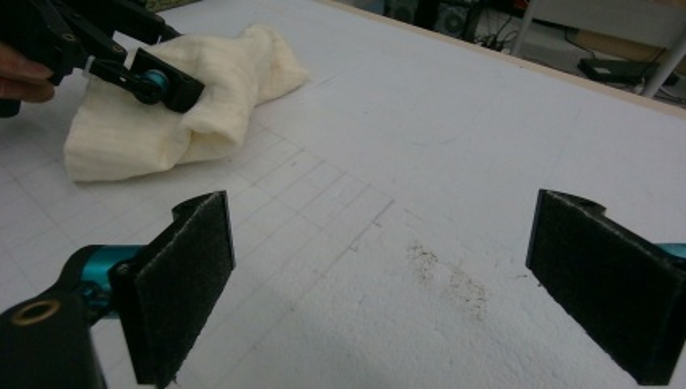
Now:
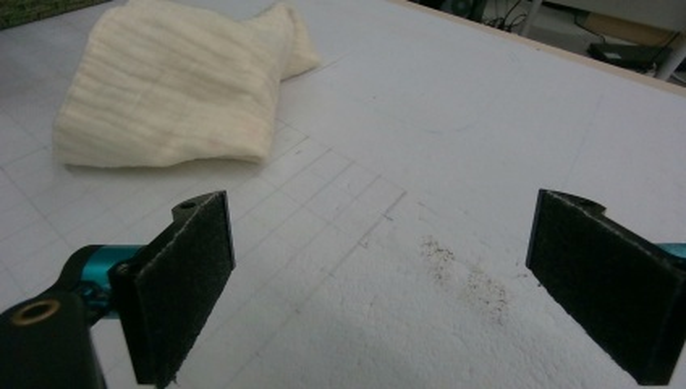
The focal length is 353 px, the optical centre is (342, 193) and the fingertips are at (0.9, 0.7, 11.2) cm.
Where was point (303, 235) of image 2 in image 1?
[297, 240]
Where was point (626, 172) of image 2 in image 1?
[602, 181]
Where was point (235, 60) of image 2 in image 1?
[218, 72]
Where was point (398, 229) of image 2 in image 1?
[386, 234]
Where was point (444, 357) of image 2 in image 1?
[426, 350]
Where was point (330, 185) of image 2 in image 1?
[323, 194]
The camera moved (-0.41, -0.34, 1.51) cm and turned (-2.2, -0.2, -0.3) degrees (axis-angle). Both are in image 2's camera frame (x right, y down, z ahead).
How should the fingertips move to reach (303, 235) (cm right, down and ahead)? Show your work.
Match in image 1: (297, 240)
Lens distortion: small
With the camera's turn undone = (297, 240) rotated by (2.2, 0.2, 0.3) degrees = (298, 226)
Disparity in y = 226 − 235 = -9 px, too small to triangulate
Depth ≈ 18.5 cm
Right of the camera = (x − centre x) × depth ÷ focal length = (303 − 342) × 18.5 ÷ 353 = -2.0 cm
Down from the camera = (y − centre y) × depth ÷ focal length = (235 − 193) × 18.5 ÷ 353 = 2.2 cm
Offset = (right, down, depth) − fingertips = (-2.0, 2.2, 18.5) − (0.9, 0.7, 11.2) = (-2.9, 1.5, 7.3) cm
Would closing now pinch that exact spot? no
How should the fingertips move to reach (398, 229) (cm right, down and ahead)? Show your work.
Match in image 1: (386, 234)
Lens distortion: small
With the camera's turn undone = (386, 234) rotated by (2.2, 0.2, 0.3) degrees = (387, 221)
Disparity in x = 387 − 398 = -11 px
Pixels from centre = 387 − 342 = 45 px
Depth = (focal length × move right − pixels from centre × move ahead) ÷ disparity = (353 × (-0.41) − 45 × 1.51) ÷ (-11) = (-144.73 − 67.95) ÷ (-11) = -212.68 ÷ (-11) = 19.3 cm
Right of the camera = (x − centre x) × depth ÷ focal length = (398 − 342) × 19.3 ÷ 353 = 3.1 cm
Down from the camera = (y − centre y) × depth ÷ focal length = (229 − 193) × 19.3 ÷ 353 = 2.0 cm
Offset = (right, down, depth) − fingertips = (3.1, 2.0, 19.3) − (0.9, 0.7, 11.2) = (2.2, 1.3, 8.1) cm
Would closing now pinch that exact spot? no
